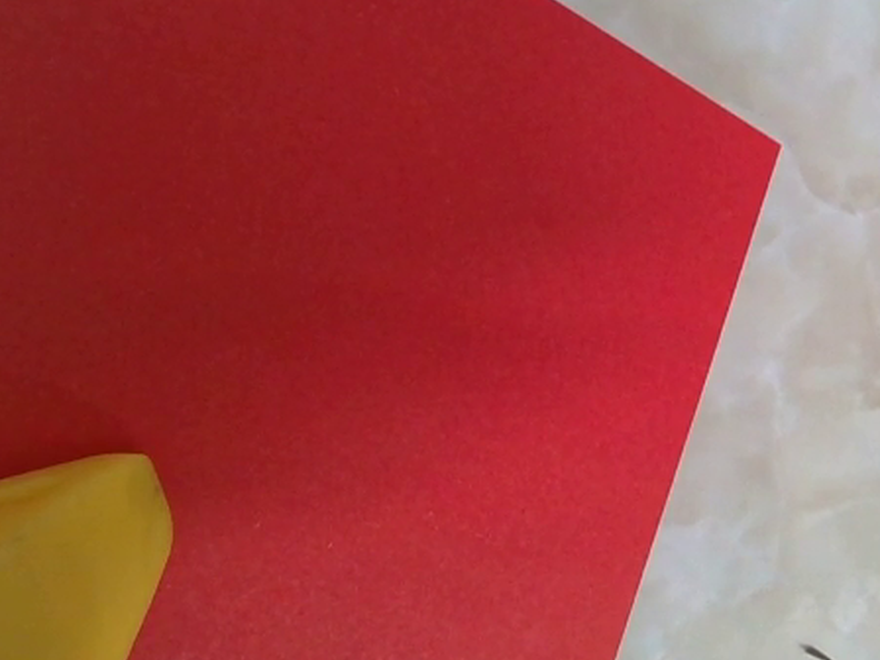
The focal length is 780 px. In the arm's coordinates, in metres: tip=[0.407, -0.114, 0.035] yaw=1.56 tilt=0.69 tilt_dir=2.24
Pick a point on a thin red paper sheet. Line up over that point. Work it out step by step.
Thin red paper sheet: at (305, 215)
Going straight down, the gripper lands at: (457, 445)
Offset right in the picture ~ -0.022 m
Offset up in the picture ~ 0.034 m
Picture right, in the arm's axes = (cos(yaw), sin(yaw)) = (cos(1.56), sin(1.56)) = (0.011, 1.000)
Picture up, in the arm's axes = (-sin(yaw), cos(yaw)) = (-1.000, 0.011)
Move = offset right * picture right + offset up * picture up = -0.022 * (0.011, 1.000) + 0.034 * (-1.000, 0.011) = (-0.034, -0.022) m
Target = tip + move = (0.407, -0.114) + (-0.034, -0.022) = (0.373, -0.136) m
Distance to move = sqrt((-0.034)**2 + (-0.022)**2) = 0.040 m
Lined up before the move (within 0.02 m)? 0.040 >= 0.02, so no
